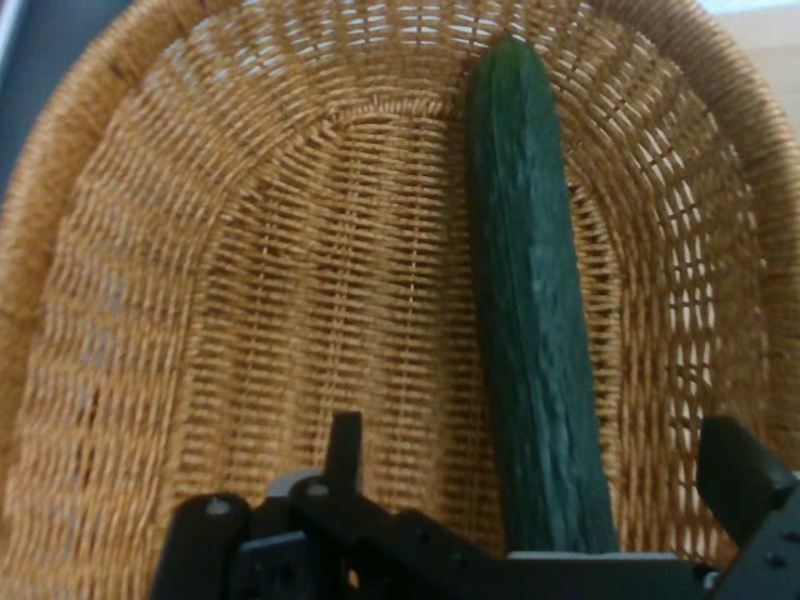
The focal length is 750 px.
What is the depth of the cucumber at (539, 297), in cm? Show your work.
Physical span: about 3.5 cm
Opposite edges: (479, 306), (580, 291)
Span in the image = sqrt((580 - 479)^2 + (306 - 291)^2) = 102 px
Distance = focal length * physical span / span in the image = 750 * 3.5 / 102 = 25.7 cm
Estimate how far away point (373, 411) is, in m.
0.290
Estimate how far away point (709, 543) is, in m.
0.252
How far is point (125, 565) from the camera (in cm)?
26.4
